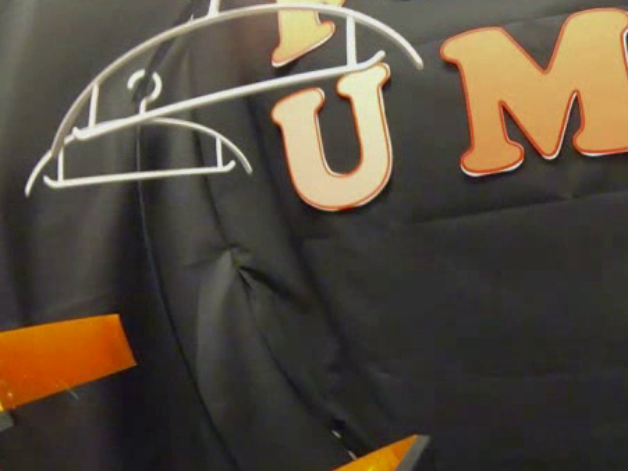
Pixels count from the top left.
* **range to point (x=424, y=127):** 0.855 meters
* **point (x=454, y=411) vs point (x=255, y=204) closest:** Point (x=454, y=411)
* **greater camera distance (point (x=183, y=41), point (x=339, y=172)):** Point (x=183, y=41)
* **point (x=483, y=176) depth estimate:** 0.790 meters
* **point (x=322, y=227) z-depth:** 1.069 meters
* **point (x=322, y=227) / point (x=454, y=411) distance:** 0.590 meters
